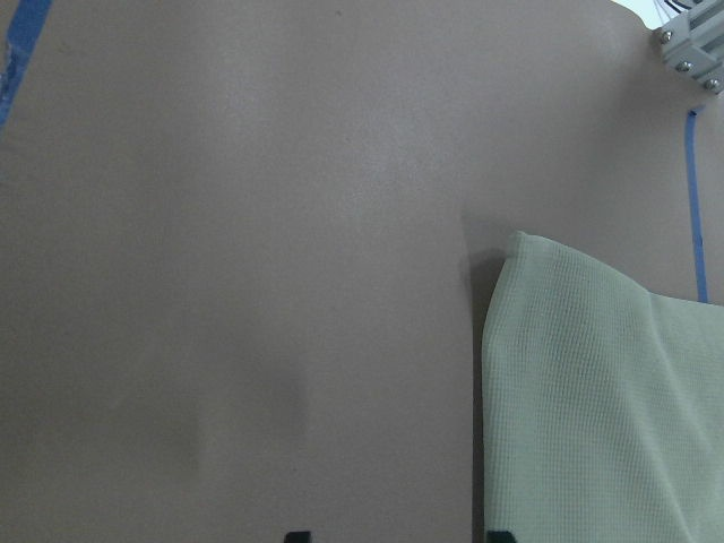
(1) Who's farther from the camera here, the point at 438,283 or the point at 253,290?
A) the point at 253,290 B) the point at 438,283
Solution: B
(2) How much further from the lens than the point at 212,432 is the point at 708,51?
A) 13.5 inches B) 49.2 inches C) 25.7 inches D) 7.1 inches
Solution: D
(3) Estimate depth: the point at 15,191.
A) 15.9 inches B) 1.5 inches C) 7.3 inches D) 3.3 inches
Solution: C
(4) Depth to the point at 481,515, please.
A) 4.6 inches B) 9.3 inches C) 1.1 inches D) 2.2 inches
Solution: B
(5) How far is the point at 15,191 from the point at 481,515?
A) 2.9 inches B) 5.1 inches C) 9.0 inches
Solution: C
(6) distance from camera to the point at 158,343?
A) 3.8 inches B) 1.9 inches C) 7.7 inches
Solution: C
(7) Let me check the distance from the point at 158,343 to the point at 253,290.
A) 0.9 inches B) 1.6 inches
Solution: B
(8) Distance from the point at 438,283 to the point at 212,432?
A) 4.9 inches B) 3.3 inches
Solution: A
